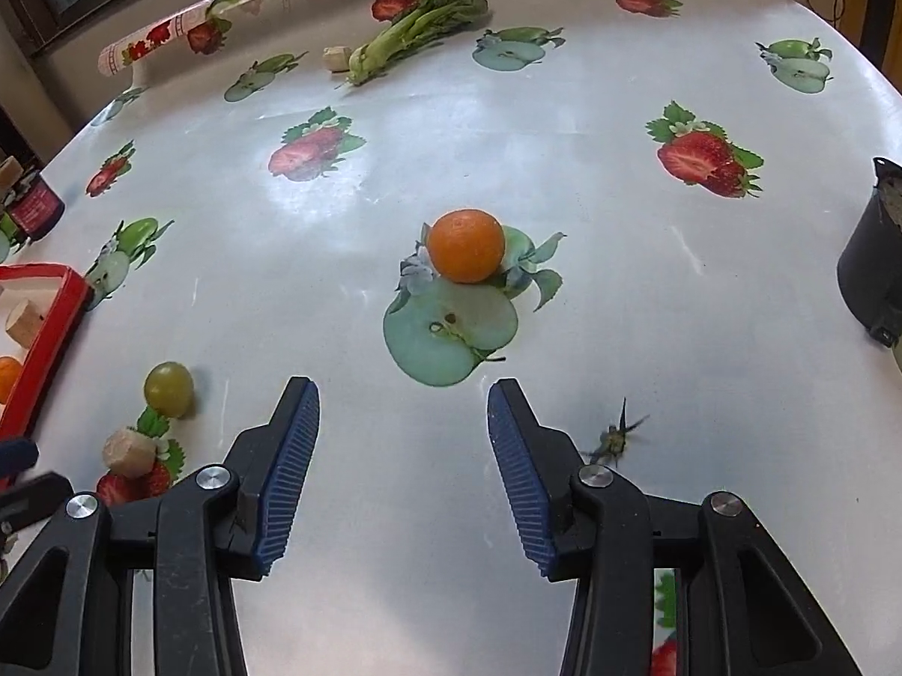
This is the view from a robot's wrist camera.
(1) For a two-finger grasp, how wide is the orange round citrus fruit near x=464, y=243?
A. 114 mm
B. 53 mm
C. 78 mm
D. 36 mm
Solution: D
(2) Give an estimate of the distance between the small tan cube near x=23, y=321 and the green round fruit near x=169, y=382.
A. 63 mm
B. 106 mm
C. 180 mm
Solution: C
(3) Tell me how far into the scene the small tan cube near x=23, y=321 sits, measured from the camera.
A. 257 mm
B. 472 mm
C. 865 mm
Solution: A
